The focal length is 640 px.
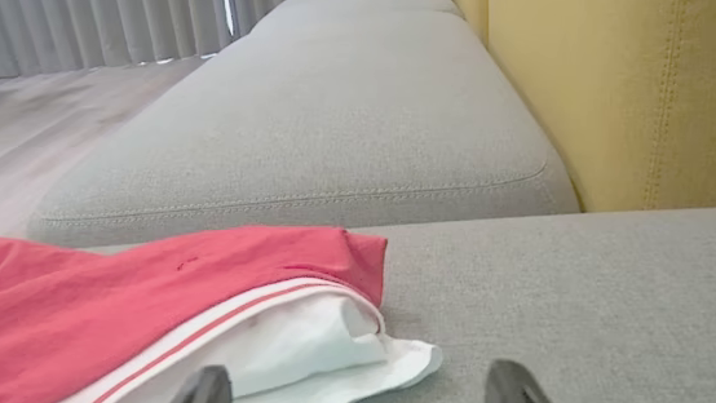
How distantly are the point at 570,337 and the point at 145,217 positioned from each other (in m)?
0.459

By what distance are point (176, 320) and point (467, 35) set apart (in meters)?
1.111

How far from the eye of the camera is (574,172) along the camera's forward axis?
0.668m

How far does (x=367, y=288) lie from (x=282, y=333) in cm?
5.5

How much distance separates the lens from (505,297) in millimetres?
298

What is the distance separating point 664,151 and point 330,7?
1.415m

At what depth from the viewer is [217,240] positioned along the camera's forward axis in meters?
0.303

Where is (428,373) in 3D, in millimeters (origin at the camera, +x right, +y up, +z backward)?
(27, -65, -235)

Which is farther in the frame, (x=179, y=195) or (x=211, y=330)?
(x=179, y=195)

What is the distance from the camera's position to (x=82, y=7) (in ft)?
12.323

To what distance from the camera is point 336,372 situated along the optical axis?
24.1cm

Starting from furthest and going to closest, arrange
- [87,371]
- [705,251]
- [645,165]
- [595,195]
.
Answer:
[595,195] > [645,165] > [705,251] > [87,371]

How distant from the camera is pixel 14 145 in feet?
7.880

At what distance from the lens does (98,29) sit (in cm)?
379.1

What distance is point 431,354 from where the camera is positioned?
23.6cm

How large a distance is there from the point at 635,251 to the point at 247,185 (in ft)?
1.237

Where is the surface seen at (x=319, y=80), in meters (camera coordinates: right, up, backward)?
(-0.050, 0.152, -0.876)

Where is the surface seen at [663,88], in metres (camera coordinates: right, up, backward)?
(0.232, 0.083, -0.510)

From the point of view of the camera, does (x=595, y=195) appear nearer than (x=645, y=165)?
No

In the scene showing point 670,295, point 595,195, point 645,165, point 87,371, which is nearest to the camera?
point 87,371

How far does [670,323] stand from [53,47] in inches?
162.65

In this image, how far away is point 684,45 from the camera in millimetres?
491

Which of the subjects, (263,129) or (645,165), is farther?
(263,129)
